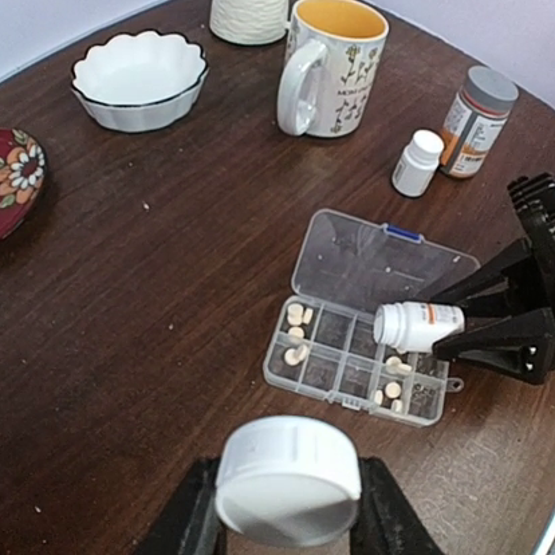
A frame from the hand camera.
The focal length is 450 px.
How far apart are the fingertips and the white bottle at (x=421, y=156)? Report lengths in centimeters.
Approximately 33.2 centimeters
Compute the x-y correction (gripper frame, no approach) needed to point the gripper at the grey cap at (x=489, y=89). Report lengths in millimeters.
Right by 178 millimeters; up by 68 millimeters
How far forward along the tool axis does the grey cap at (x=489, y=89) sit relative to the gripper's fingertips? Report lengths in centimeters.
Approximately 31.8 centimeters
